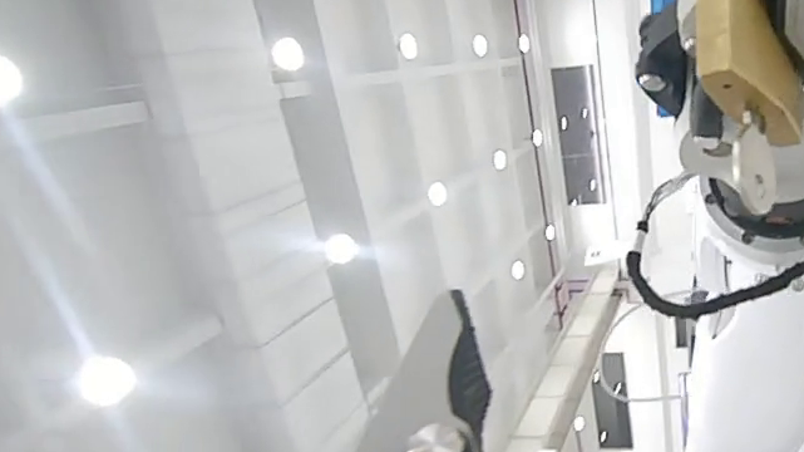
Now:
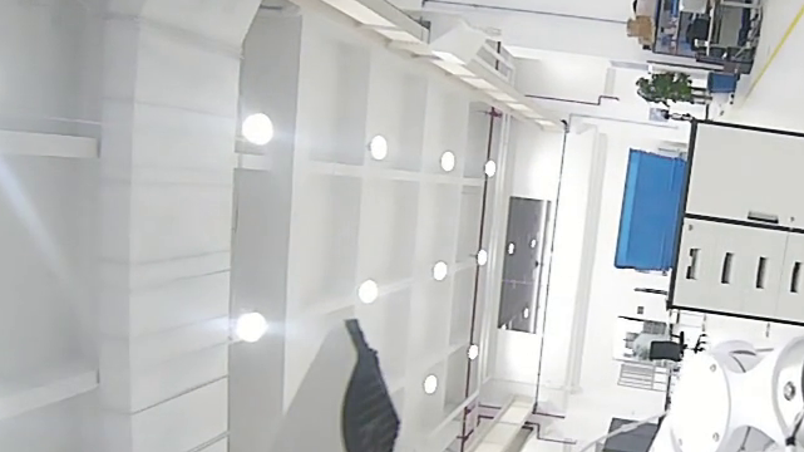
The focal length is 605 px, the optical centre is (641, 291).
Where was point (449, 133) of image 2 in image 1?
[474, 14]
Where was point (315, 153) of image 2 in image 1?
[349, 66]
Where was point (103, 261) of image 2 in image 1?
[186, 220]
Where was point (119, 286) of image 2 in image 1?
[208, 240]
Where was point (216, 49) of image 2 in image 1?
out of view
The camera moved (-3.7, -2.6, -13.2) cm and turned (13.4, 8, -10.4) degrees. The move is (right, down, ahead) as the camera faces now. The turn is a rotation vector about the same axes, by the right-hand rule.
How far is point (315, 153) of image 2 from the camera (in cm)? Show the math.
Same point in image 1: (349, 66)
Lens distortion: too large to triangulate
Estimated depth ≈ 488.6 cm
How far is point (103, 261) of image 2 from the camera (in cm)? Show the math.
Same point in image 1: (186, 220)
Lens distortion: too large to triangulate
Estimated depth ≈ 327.6 cm
